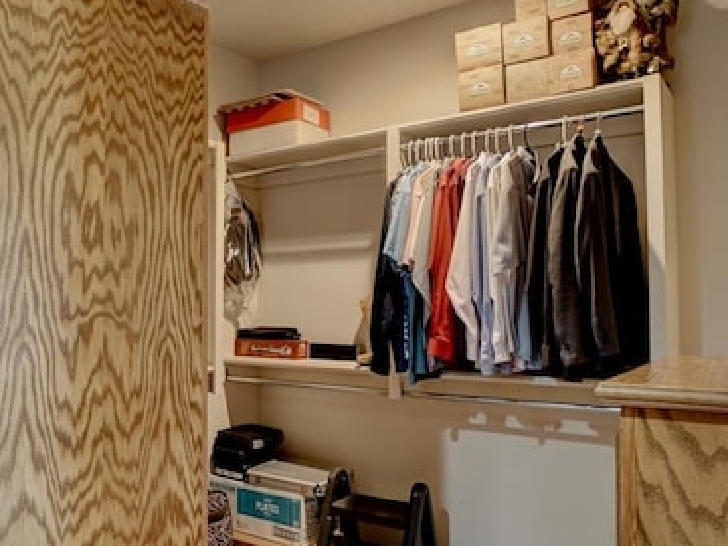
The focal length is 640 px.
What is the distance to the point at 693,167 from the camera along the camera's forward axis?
99.1 inches

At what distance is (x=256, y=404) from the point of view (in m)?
3.46

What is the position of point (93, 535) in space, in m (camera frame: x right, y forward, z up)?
(-0.51, 1.14, -0.49)

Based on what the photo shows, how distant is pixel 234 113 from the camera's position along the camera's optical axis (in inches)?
127

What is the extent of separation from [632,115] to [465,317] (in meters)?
1.00

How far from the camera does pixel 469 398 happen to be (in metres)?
2.83

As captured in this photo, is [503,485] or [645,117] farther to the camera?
[503,485]

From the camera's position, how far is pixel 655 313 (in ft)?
7.32

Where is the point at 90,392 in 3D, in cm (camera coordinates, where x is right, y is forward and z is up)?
(-52, 115, -23)

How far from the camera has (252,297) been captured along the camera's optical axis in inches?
134

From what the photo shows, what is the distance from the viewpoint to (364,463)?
312cm

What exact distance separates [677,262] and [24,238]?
2.23 m

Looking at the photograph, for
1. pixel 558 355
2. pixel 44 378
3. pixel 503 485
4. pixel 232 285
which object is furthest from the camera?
pixel 232 285

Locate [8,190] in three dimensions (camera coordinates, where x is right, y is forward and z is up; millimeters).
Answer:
(-611, 1041, 141)

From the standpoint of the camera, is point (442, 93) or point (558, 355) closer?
point (558, 355)

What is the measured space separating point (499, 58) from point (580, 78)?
32 centimetres

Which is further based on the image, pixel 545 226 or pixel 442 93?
pixel 442 93

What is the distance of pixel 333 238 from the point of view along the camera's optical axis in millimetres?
3235

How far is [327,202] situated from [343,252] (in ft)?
0.89

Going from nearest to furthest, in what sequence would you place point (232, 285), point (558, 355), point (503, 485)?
point (558, 355) < point (503, 485) < point (232, 285)

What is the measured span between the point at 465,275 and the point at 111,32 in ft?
4.97

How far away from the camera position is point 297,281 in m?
3.33

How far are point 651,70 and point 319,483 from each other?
2.09 m
